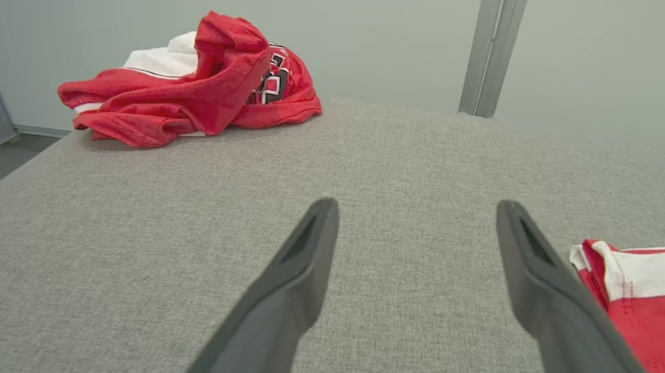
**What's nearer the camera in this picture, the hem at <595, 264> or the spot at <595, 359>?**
spot at <595, 359>

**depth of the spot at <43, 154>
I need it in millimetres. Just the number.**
377

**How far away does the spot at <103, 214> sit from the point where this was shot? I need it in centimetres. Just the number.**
28.9

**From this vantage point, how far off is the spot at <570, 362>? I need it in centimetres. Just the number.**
5.9

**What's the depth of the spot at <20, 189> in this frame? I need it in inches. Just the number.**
12.8

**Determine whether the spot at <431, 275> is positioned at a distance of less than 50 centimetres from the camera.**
Yes

